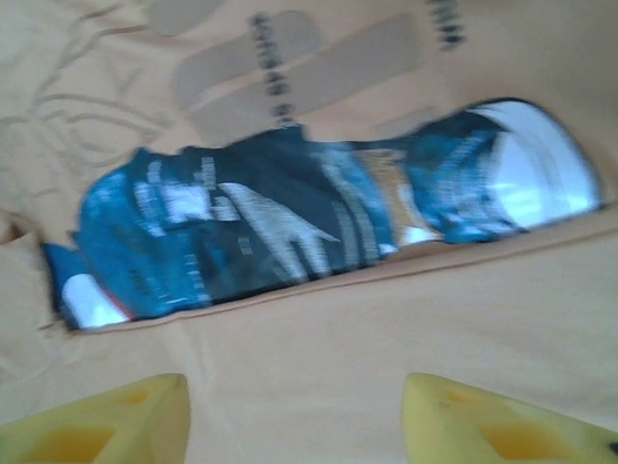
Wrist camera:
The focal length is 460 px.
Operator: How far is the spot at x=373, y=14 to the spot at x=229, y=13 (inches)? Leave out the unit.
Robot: 2
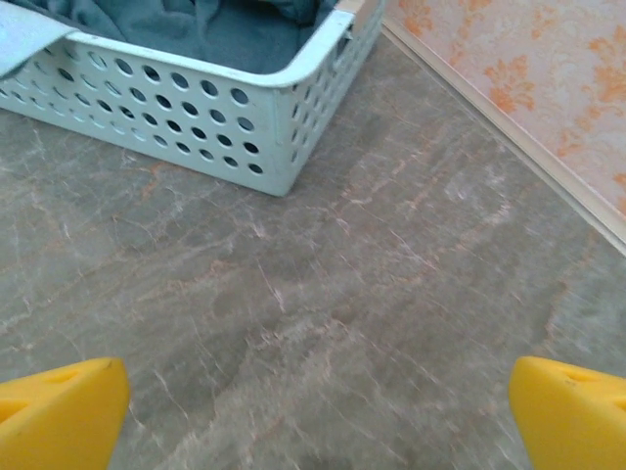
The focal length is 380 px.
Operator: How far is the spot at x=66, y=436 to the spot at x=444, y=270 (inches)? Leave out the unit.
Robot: 7
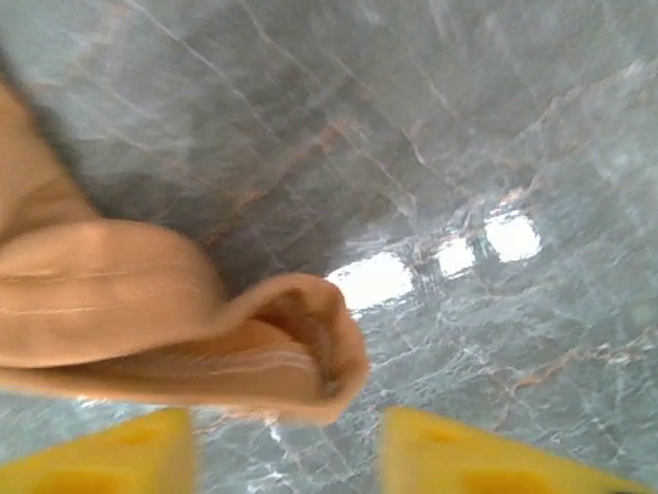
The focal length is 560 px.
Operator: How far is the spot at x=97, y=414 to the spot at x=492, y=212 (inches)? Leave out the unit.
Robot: 5
